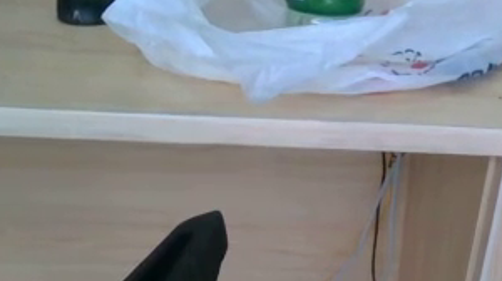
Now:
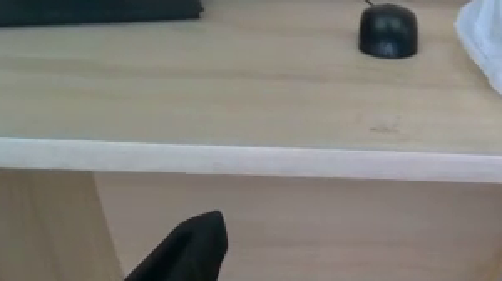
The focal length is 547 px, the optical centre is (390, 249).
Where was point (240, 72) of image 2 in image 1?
out of view
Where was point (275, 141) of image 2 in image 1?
out of view
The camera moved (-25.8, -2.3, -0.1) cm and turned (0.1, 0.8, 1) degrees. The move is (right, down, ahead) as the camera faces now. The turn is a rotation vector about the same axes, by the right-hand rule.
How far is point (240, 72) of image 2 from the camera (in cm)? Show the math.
Match in image 1: out of view, so can't triangulate
Estimated depth ≈ 39.9 cm
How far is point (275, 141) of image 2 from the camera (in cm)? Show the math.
Match in image 1: out of view, so can't triangulate
Estimated depth ≈ 32.6 cm
